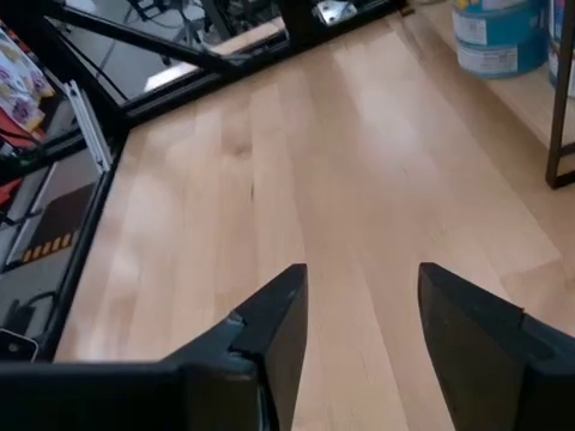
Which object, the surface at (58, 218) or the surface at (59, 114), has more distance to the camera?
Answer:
the surface at (59, 114)
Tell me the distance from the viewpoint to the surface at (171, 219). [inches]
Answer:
19.2 in
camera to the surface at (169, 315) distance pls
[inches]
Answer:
15.2 in
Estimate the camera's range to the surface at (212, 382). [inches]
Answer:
1.7 in
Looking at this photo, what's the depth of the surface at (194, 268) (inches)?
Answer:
16.3 in
